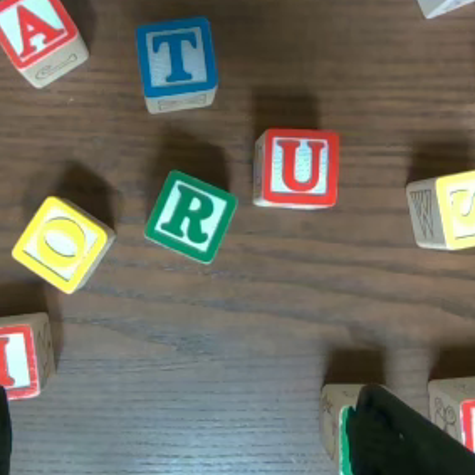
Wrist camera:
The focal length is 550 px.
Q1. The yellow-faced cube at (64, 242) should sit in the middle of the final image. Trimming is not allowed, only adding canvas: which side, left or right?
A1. left

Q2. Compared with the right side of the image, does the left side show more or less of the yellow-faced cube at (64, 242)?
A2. more

